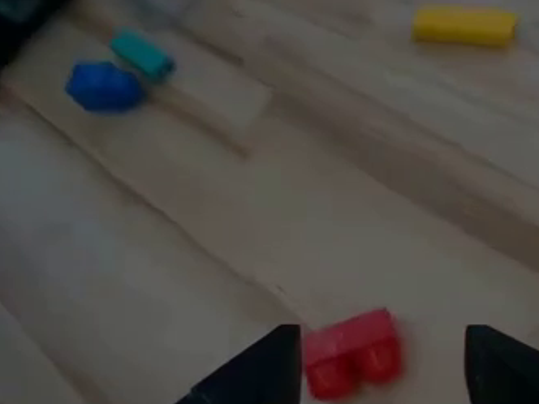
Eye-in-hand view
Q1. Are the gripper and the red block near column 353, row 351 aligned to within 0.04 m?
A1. Nope.

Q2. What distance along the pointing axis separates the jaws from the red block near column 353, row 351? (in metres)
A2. 0.169

